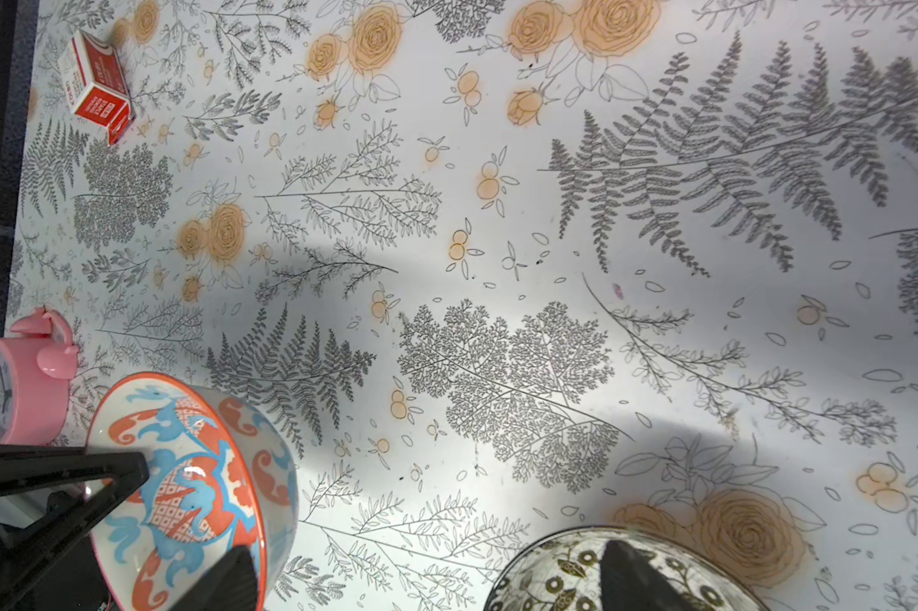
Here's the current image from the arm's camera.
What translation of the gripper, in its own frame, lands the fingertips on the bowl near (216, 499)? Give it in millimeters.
113 to the left, 93 down, 102 forward
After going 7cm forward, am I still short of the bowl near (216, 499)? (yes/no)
Yes
